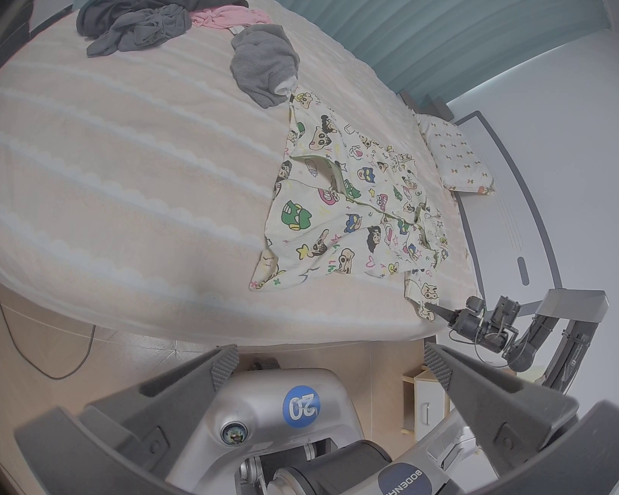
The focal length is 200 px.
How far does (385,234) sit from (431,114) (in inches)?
63.93

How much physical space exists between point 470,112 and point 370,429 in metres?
2.251

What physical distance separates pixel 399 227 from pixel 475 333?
0.980 ft

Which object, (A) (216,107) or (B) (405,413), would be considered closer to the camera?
(A) (216,107)

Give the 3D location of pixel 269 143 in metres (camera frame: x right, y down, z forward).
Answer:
(-0.067, -0.167, 0.295)

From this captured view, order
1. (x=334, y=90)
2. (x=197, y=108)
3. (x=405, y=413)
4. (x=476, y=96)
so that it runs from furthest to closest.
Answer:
(x=476, y=96), (x=405, y=413), (x=334, y=90), (x=197, y=108)

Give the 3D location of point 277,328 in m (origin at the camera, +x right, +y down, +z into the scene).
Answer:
(-0.041, 0.099, 0.231)

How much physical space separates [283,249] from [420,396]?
1.140 m

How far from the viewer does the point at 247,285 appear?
0.716 feet

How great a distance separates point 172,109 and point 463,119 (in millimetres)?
1829

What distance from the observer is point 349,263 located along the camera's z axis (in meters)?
0.301

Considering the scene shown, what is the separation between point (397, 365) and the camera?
3.088 ft

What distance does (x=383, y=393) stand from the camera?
0.824m

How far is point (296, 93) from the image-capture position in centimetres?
37.1

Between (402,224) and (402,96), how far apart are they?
1.600 meters

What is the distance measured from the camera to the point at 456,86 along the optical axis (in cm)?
110.3

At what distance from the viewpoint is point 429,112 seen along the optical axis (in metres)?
1.269

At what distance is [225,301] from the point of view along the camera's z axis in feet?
0.657

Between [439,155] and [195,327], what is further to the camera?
[439,155]

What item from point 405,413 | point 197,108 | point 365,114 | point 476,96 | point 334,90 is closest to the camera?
point 197,108

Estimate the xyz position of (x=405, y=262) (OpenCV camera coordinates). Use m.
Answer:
(0.207, 0.033, 0.393)

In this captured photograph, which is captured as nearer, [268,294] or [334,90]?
[268,294]

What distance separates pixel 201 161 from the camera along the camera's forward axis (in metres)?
0.222
